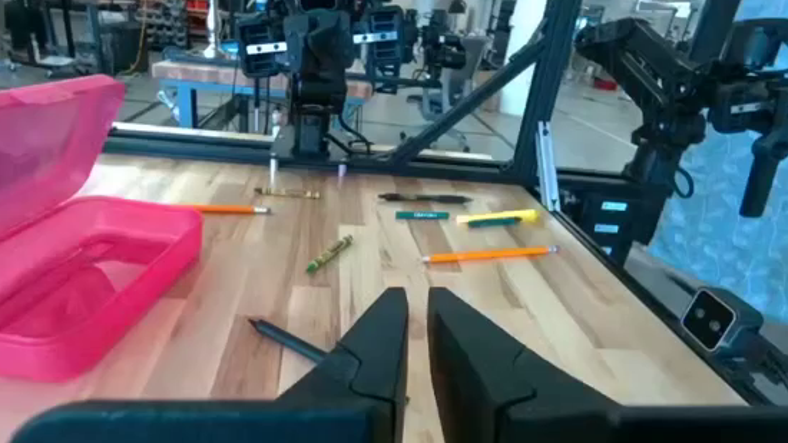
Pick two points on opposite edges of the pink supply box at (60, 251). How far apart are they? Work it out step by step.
Actual span ≈ 20.1 cm
Opposite edges: (60, 82), (60, 379)
Apparent span = 379 − 82 = 297 px
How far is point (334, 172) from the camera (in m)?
0.75
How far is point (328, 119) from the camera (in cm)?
72.8
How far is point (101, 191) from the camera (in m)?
0.58
